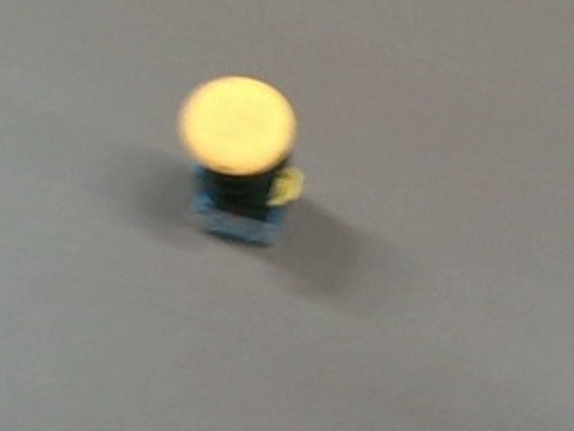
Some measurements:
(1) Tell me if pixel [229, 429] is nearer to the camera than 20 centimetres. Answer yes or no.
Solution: No
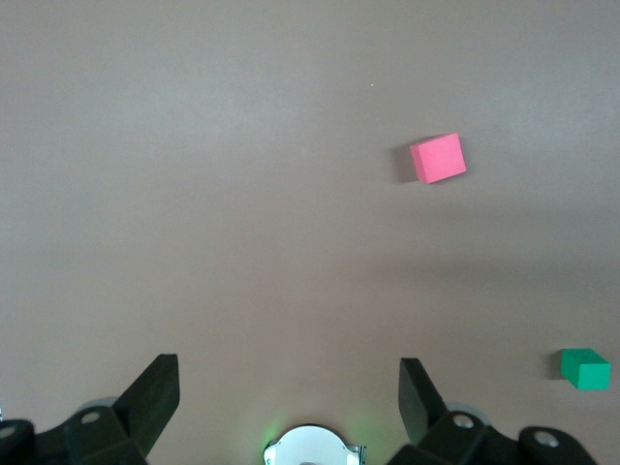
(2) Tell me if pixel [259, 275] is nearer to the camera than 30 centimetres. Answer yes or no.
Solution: No
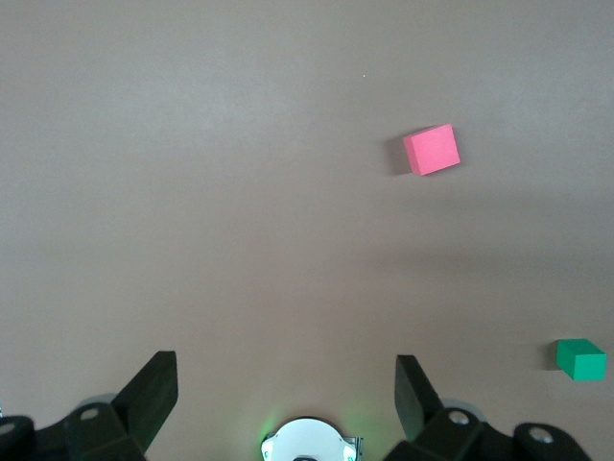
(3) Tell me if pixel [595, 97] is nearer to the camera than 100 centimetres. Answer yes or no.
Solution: Yes
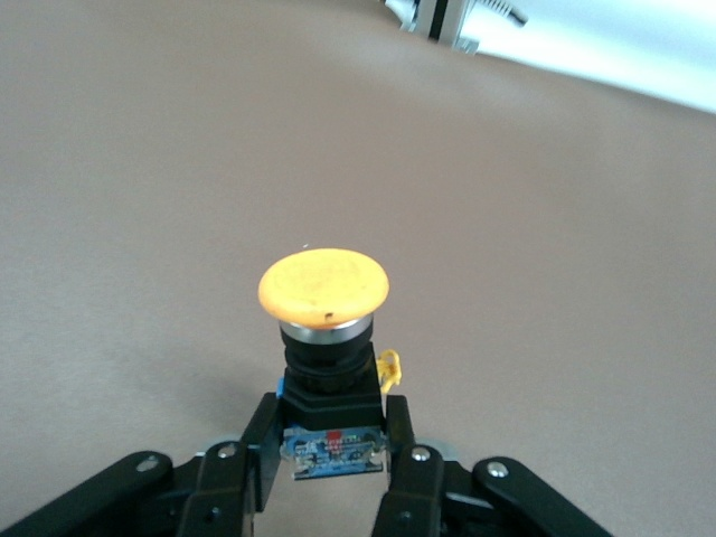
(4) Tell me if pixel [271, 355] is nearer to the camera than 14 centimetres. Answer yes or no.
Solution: No
